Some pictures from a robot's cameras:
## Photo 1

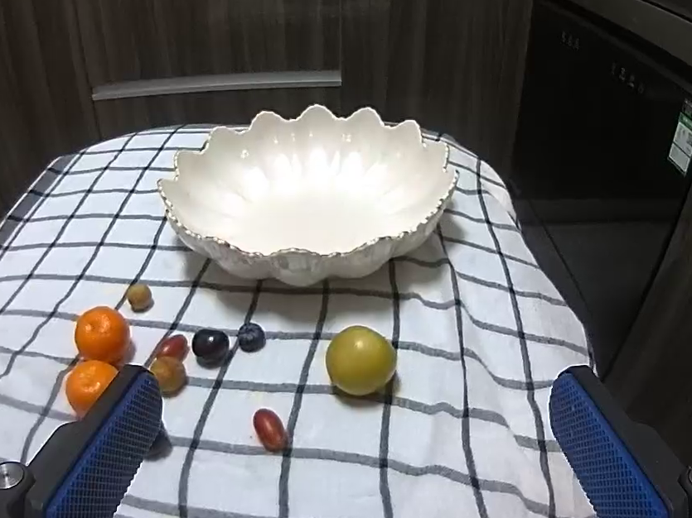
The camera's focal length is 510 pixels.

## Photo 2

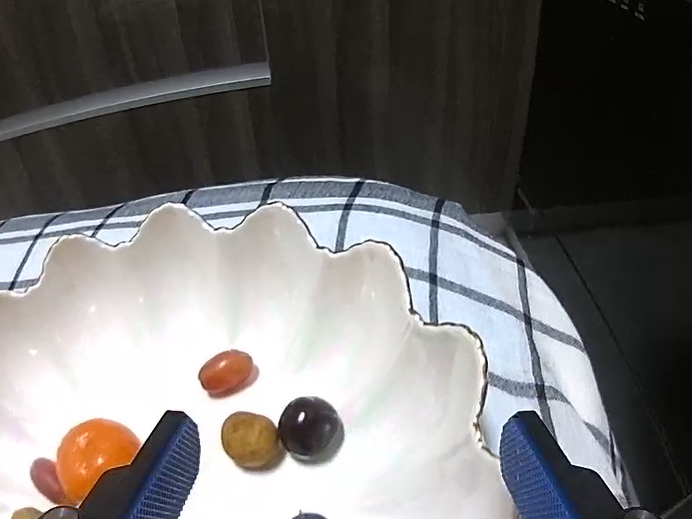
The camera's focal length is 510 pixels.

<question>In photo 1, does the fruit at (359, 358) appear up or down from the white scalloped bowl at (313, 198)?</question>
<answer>Down</answer>
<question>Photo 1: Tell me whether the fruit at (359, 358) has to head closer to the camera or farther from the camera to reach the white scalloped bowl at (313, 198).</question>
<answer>Farther</answer>
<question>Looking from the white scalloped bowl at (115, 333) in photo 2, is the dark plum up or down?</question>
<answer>Down</answer>
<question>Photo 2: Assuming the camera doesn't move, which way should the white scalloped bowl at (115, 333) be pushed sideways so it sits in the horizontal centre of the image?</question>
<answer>Right</answer>
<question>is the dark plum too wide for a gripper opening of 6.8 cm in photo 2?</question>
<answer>No</answer>
